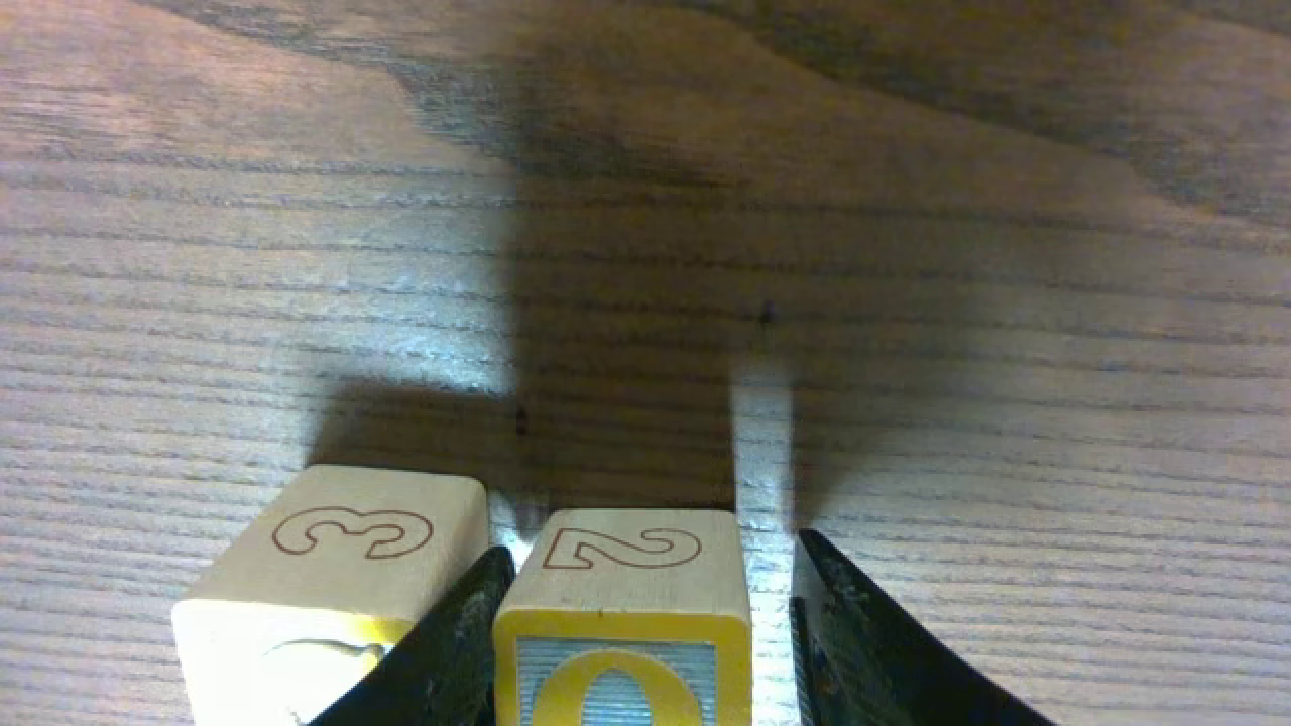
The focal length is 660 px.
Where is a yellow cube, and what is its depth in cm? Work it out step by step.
Location: (626, 624)
Endpoints: (497, 618), (749, 618)
Apparent size = 749 - 497 = 252 px
True size ≈ 2.9 cm
Depth = focal length · true size / apparent size = 660 · 2.9 / 252 = 7.6 cm
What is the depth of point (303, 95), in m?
0.08
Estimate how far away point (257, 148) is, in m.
0.09
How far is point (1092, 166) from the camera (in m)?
0.08
